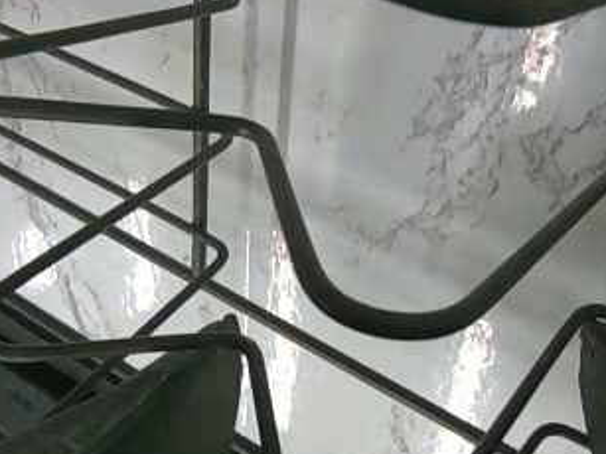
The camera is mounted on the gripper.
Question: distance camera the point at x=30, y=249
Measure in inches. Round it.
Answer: 12 in

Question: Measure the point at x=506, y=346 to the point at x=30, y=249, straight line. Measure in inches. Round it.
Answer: 7 in

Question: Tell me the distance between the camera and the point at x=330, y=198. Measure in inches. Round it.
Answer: 8 in

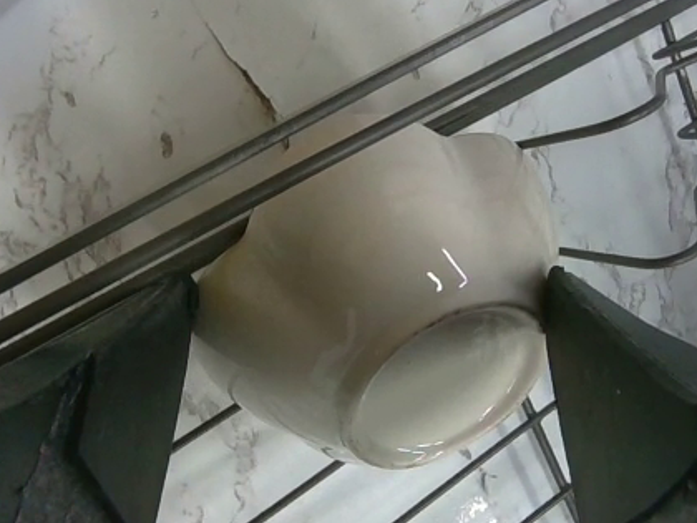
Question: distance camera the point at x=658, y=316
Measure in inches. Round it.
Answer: 10 in

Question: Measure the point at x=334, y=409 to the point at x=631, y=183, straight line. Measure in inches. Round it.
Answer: 7 in

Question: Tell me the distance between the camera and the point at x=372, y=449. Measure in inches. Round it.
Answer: 6 in

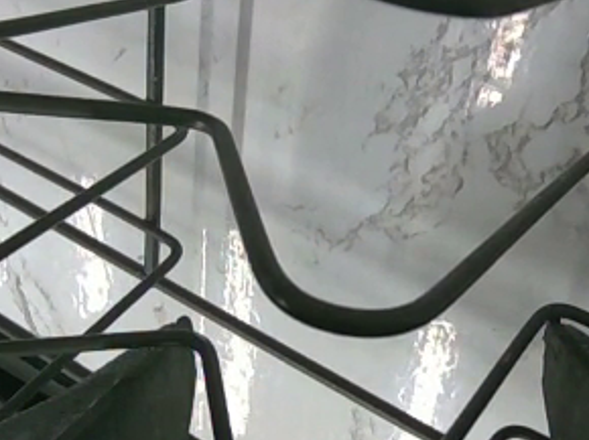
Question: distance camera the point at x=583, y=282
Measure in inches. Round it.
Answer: 6 in

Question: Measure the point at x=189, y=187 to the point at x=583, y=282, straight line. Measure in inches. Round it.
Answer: 4 in

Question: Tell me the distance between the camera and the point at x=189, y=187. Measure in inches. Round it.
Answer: 8 in

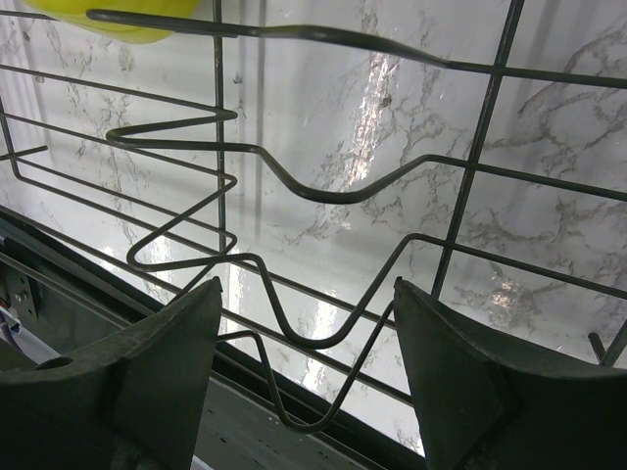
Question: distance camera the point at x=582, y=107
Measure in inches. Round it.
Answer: 5 in

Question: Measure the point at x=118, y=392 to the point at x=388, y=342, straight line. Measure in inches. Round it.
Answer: 6 in

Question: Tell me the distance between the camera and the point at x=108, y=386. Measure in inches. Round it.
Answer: 3 in

